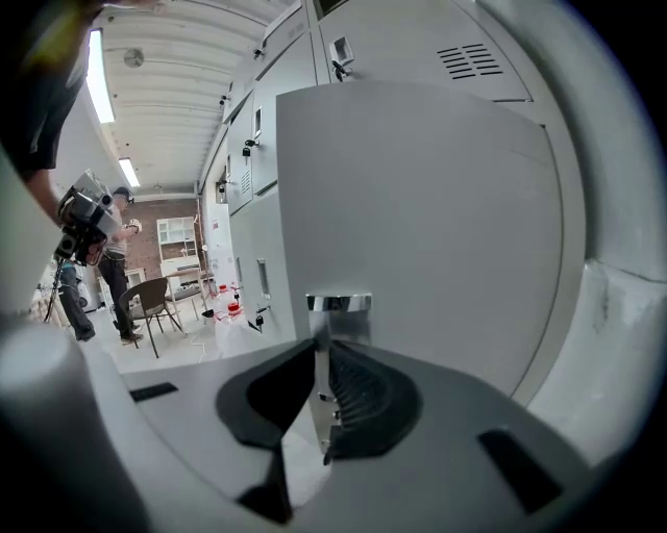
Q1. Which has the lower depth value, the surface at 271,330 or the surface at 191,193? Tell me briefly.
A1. Looks like the surface at 271,330.

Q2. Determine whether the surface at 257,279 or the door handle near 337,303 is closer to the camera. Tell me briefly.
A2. The door handle near 337,303 is closer to the camera.

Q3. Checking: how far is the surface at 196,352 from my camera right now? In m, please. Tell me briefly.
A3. It's 1.011 m away.

